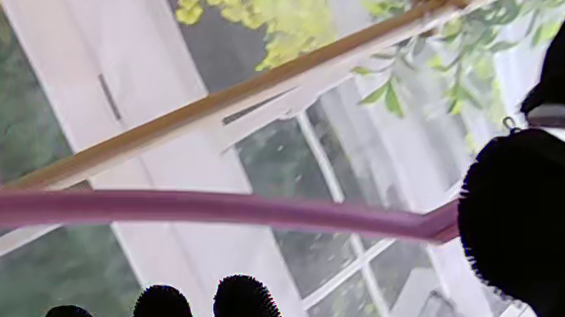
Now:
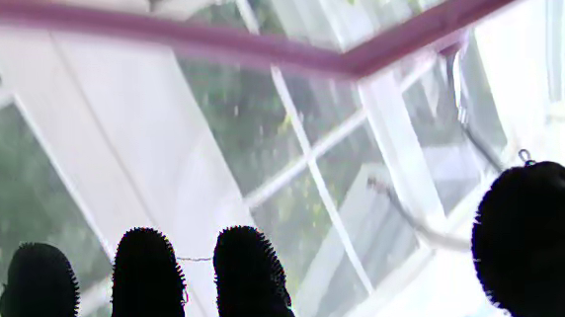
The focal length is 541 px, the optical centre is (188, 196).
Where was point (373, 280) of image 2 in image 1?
out of view
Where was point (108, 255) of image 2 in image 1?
out of view
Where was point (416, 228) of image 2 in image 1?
out of view
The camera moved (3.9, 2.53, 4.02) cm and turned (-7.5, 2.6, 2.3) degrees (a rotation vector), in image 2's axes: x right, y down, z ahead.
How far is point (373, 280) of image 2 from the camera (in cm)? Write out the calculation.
In image 1: out of view, so can't triangulate
Depth ≈ 62.0 cm
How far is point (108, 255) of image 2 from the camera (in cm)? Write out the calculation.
In image 1: out of view, so can't triangulate
Depth ≈ 48.7 cm
